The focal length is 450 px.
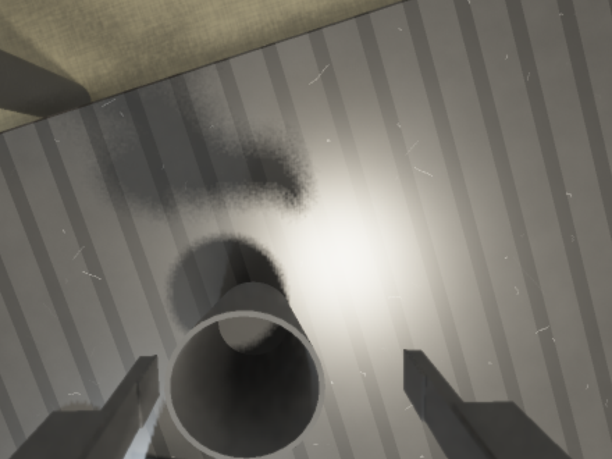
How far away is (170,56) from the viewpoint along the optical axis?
3.045 ft

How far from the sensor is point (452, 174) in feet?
1.075

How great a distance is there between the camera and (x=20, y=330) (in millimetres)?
319

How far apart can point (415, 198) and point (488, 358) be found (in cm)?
13.4

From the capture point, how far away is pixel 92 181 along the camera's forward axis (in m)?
0.309

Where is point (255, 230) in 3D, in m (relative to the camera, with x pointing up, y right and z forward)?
(-0.001, -0.037, 0.322)

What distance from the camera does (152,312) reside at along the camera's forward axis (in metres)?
0.325

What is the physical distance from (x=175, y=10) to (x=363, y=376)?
87.1cm

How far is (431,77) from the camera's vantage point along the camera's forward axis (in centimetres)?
31.7

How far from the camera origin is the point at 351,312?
33.6cm

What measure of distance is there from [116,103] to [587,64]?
13.00 inches

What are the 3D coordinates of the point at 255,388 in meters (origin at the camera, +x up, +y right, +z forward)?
(-0.104, -0.034, 0.291)

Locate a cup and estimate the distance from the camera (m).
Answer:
[245,379], 0.301 m

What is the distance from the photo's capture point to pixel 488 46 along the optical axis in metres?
0.317
